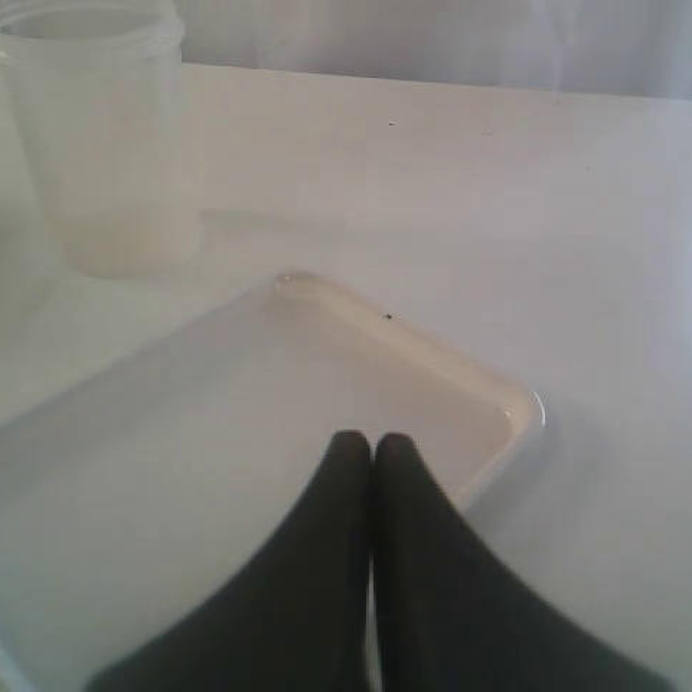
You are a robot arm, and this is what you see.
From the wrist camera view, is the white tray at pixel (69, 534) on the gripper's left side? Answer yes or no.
yes
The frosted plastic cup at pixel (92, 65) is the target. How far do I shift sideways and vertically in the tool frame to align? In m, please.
left by 0.13, then up by 0.07
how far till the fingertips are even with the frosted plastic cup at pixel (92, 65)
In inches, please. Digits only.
10
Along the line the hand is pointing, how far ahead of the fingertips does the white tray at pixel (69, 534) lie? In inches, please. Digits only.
5
